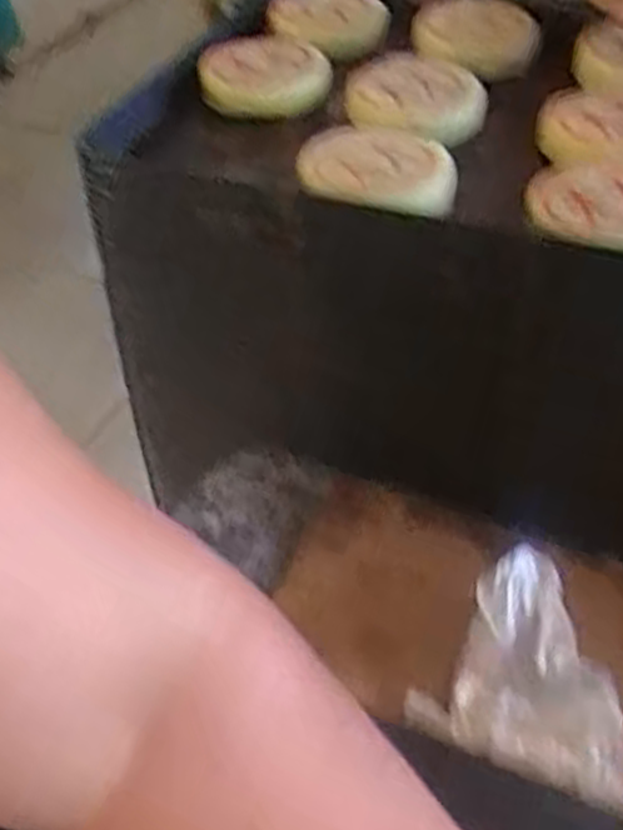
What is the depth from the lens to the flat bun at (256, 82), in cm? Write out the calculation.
Edge pixels: (198, 77), (332, 77)
Real size across the view ≈ 10.6 cm
Size in pixels = 332 - 198 = 134 px
Focal length ≈ 980 px
Distance from the camera = focal length · real size / size in pixels = 980 · 10.6 / 134 = 77.5 cm
